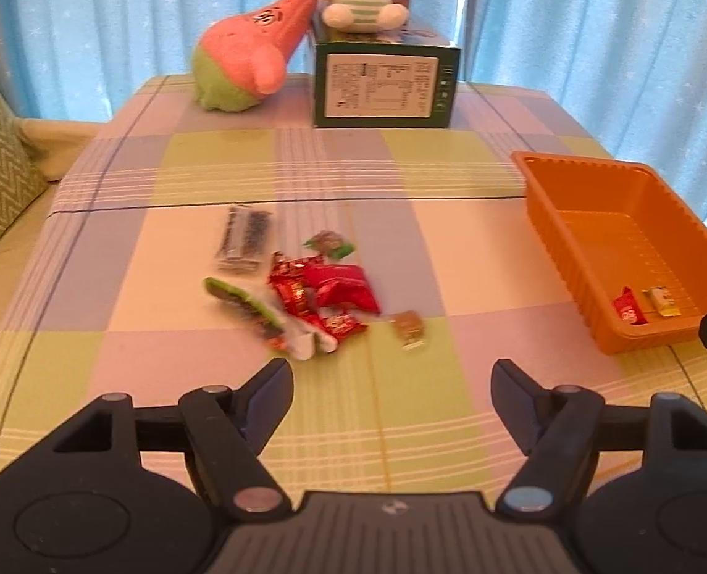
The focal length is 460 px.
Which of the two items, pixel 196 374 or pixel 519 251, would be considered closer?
pixel 196 374

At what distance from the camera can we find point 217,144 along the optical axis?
571 mm

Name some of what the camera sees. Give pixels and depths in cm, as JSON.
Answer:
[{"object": "worktop", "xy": [437, 409], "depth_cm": 32.6}, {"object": "orange tray", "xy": [641, 212], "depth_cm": 50.0}, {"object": "checked table", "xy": [455, 261], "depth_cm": 44.3}]

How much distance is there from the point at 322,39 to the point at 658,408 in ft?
1.94

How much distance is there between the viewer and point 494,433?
1.023 ft

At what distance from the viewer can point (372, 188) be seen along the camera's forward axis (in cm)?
52.0

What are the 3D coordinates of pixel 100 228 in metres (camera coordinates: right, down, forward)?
(-0.274, -0.059, 0.443)

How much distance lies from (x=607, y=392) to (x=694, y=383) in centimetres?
10.3

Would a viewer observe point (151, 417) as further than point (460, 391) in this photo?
No

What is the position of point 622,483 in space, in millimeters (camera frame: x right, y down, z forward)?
(41, 31, 58)

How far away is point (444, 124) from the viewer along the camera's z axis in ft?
2.10

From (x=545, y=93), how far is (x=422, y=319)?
2.285 ft

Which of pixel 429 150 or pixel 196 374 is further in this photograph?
pixel 429 150

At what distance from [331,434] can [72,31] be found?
1237mm

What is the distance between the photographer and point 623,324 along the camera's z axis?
0.30 meters

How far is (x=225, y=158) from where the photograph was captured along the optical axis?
21.52 inches

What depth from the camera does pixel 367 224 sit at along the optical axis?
47.2cm

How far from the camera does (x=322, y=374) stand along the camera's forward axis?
1.125ft
